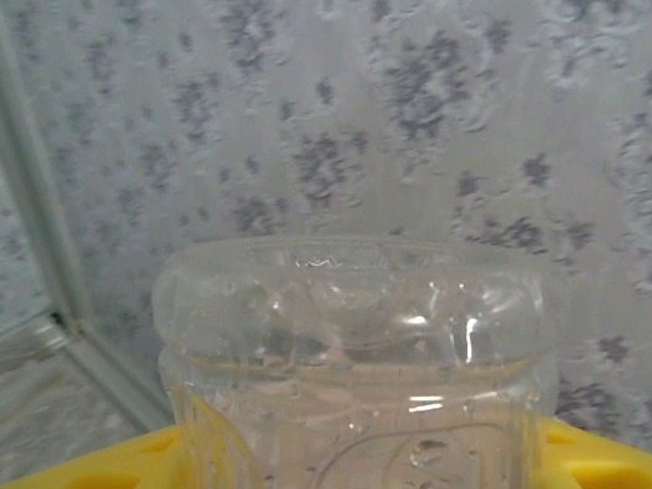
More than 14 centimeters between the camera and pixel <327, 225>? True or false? true
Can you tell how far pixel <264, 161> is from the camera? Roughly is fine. about 31 centimeters
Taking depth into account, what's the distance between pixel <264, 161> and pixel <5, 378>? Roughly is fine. about 47 centimeters
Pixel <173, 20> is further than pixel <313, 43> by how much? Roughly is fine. about 6 centimeters
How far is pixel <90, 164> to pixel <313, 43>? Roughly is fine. about 33 centimeters
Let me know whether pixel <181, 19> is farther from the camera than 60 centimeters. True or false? false
